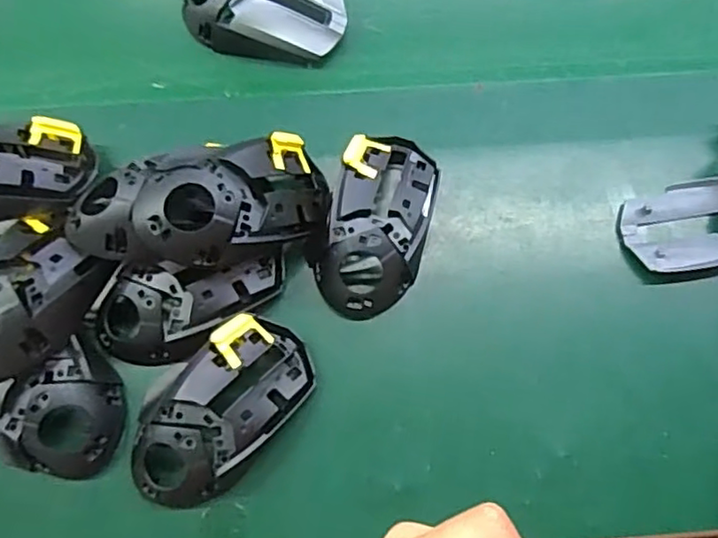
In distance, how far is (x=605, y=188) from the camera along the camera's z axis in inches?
16.37

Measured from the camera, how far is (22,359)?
36.1 cm

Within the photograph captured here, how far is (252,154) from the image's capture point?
0.373 m

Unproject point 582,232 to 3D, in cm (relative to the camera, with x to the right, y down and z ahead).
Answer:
(14.8, -2.4, 40.8)

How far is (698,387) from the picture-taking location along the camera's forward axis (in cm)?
37.9

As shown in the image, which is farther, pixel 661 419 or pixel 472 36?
pixel 472 36

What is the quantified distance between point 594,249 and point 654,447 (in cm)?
12.6

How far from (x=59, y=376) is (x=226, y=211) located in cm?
13.6

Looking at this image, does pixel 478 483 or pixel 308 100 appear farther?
pixel 308 100

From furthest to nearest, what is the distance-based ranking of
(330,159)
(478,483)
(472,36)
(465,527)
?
1. (472,36)
2. (330,159)
3. (478,483)
4. (465,527)

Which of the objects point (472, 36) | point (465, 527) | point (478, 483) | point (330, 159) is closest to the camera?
point (465, 527)

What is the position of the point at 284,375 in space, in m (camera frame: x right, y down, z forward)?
(-0.042, 0.062, 0.375)

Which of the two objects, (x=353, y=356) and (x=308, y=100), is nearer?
(x=353, y=356)

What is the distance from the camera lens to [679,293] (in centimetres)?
39.5

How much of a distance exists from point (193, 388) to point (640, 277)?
28.4 cm

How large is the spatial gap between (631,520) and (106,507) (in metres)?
0.308

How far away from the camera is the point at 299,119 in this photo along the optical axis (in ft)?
1.419

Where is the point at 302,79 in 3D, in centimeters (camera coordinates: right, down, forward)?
(-3.9, -13.7, 45.4)

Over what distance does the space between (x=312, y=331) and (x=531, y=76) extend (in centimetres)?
23.9

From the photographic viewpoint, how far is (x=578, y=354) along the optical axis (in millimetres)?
387

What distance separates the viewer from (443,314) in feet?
1.306

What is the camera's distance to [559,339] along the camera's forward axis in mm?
390

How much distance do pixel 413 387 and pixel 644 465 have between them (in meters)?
0.143
